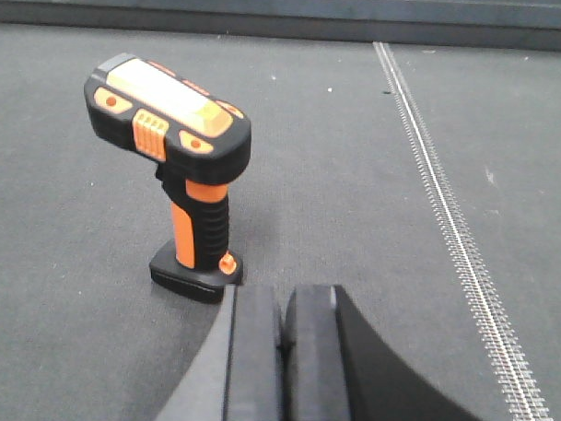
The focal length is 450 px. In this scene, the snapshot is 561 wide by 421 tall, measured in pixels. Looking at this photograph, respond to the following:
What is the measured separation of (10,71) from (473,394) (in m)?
0.750

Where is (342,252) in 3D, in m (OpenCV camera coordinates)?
(0.058, 0.040, 0.433)

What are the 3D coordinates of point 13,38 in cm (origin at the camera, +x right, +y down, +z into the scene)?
(-46.7, -30.2, 80.7)

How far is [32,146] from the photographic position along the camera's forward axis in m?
0.552

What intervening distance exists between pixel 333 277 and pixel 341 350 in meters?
0.325

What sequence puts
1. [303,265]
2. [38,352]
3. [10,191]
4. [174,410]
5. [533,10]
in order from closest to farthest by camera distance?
[174,410] < [38,352] < [303,265] < [10,191] < [533,10]

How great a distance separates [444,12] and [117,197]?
665 millimetres

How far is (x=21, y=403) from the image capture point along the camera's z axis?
31.7 centimetres

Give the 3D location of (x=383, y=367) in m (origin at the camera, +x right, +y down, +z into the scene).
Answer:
(0.018, 0.027, 0.082)

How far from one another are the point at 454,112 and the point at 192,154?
0.492m

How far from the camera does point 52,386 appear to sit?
0.326 meters

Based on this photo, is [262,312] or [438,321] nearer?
[262,312]

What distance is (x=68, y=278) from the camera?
0.399 meters

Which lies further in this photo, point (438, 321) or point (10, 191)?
point (10, 191)

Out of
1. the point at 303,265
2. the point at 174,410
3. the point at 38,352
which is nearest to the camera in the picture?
the point at 174,410

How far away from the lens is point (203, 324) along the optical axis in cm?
36.9

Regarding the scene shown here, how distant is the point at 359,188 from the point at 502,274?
0.547 ft

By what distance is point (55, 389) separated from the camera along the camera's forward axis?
325mm

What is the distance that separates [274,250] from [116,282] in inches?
5.55

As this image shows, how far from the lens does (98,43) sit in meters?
0.802

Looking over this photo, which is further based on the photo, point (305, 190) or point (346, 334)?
point (305, 190)

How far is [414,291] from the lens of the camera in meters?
0.401

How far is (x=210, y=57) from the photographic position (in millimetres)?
772
